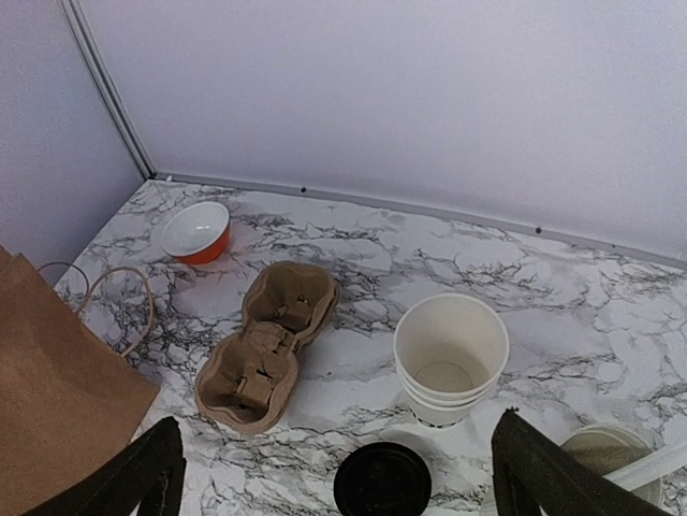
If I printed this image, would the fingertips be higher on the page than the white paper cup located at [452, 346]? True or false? False
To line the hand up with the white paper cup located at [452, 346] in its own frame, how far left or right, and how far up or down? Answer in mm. 112 right and 136 down
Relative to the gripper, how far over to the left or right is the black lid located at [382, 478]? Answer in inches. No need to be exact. 2 right
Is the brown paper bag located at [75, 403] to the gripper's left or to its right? left
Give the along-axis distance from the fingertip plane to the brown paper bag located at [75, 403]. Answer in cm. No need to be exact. 14
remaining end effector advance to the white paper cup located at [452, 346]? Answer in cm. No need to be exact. 20
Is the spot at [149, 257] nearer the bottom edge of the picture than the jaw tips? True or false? False
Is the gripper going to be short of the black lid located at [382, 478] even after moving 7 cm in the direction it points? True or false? True
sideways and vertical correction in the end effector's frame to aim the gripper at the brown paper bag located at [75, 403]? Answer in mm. 274 left and 186 down
